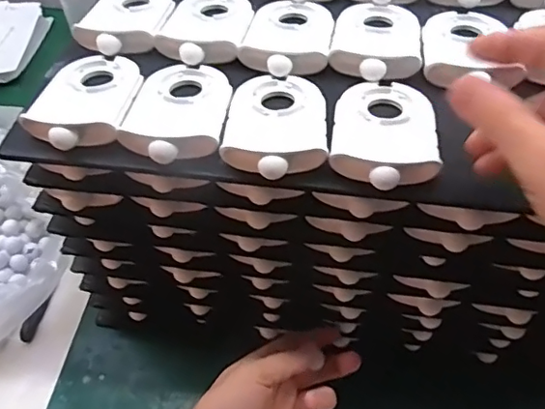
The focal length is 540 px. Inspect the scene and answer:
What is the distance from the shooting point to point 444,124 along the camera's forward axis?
12.54 inches

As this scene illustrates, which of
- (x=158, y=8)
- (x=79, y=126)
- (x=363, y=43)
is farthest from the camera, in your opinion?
(x=158, y=8)

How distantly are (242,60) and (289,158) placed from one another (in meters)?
0.103

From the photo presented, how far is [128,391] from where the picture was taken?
464 millimetres

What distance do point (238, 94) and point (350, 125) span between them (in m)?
0.074

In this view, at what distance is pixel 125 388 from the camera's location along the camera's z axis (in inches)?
18.26

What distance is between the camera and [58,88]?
13.39 inches

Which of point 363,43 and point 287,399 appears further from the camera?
point 287,399

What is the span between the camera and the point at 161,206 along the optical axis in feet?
1.150

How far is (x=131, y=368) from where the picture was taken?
487 mm

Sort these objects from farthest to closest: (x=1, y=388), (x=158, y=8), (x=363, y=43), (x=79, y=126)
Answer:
(x=1, y=388) → (x=158, y=8) → (x=363, y=43) → (x=79, y=126)

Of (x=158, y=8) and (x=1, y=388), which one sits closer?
(x=158, y=8)

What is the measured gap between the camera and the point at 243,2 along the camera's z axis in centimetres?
40.6

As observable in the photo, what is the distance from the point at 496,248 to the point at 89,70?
0.284 m

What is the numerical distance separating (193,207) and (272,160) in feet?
0.291

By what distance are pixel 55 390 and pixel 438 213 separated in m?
0.344

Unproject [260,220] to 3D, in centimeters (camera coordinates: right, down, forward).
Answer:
(-0.8, 1.0, 34.1)

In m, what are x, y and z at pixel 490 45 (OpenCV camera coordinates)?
(0.103, -0.075, 0.258)

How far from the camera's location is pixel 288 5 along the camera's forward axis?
15.67 inches

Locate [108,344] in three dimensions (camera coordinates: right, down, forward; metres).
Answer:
(-0.149, 0.127, 0.487)

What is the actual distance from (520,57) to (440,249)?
0.125 metres

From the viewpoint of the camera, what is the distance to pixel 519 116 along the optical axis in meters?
0.231

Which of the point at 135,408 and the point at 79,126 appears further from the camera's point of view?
the point at 135,408
